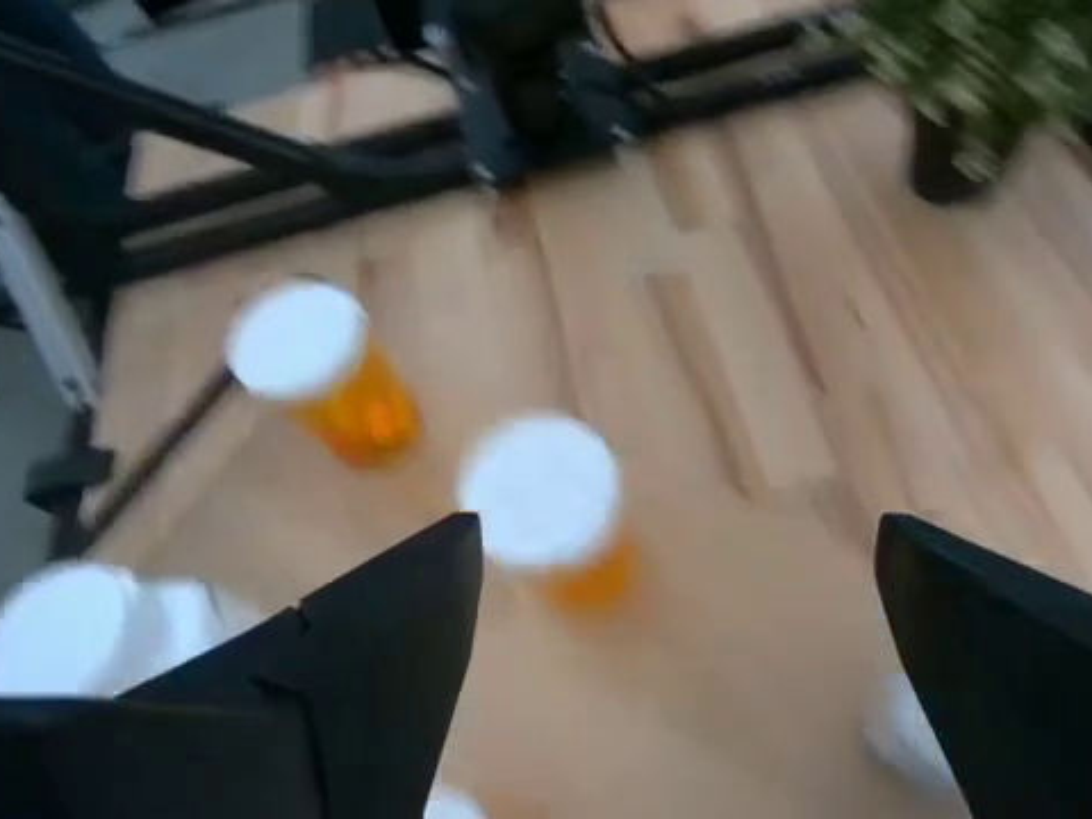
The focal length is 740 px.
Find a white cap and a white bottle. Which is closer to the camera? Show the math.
White cap: at (296, 331), depth: about 24.5 cm
White bottle: at (94, 629), depth: about 18.6 cm
Compare the depths: 18.6 < 24.5
Closer to the camera: white bottle
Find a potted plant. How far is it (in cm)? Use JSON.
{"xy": [1004, 67], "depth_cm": 36.3}
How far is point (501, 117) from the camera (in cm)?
56.2
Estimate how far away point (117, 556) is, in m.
0.457
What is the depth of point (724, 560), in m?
0.255
